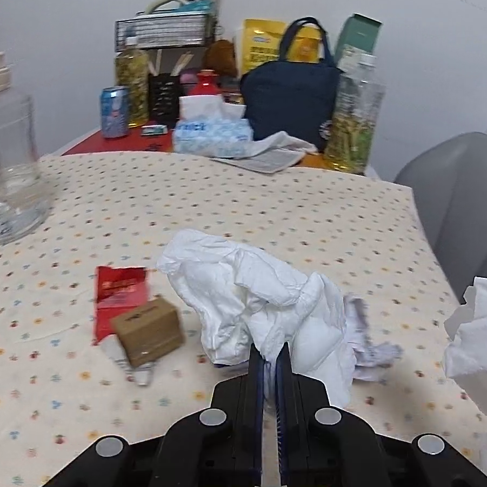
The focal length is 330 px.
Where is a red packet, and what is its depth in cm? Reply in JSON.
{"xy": [120, 289], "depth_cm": 26.2}
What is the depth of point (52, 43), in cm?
74.7
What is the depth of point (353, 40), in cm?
72.9
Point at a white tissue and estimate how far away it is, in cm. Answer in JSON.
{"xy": [246, 297], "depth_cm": 12.1}
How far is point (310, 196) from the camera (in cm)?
48.9
